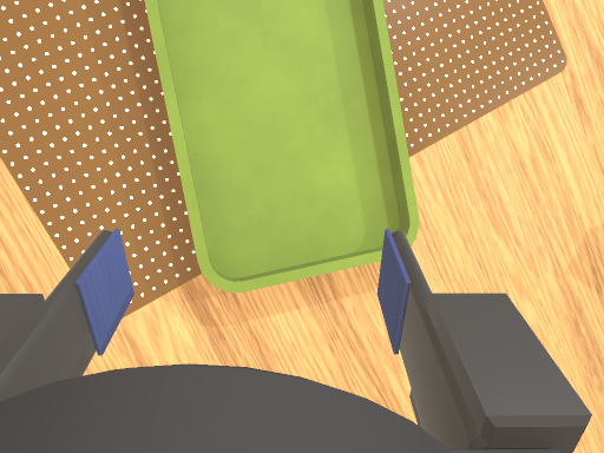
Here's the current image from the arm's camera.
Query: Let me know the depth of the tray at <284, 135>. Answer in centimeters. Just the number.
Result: 30.5
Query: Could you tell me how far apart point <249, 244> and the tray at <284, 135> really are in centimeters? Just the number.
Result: 8.3
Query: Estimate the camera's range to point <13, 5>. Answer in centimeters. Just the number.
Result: 26.8
